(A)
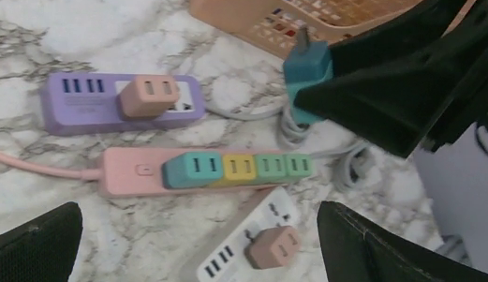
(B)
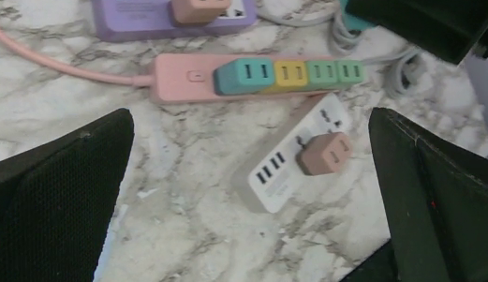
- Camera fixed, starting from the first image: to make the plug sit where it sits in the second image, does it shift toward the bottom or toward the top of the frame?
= toward the top
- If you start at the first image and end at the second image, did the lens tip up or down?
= down
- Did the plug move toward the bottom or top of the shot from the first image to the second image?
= top
